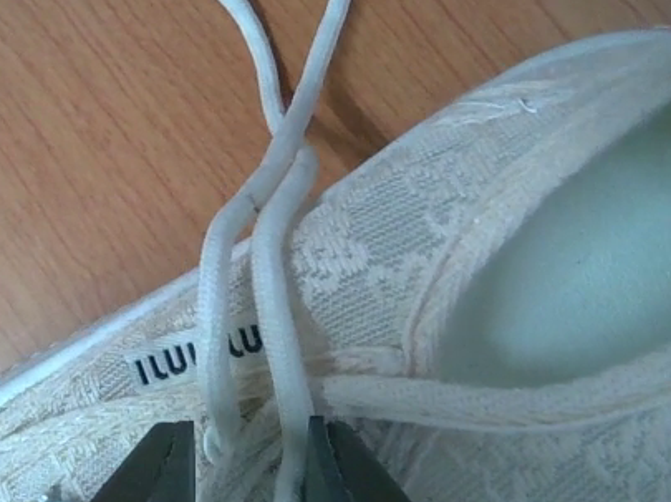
### What left-right and up-down translation of the end effector aligns it with the shoe, leaving depth alone?
Right by 5.4 centimetres, up by 0.4 centimetres.

### In the direction the fingers point, how far is the shoe ahead of the jaws?
3.7 centimetres.

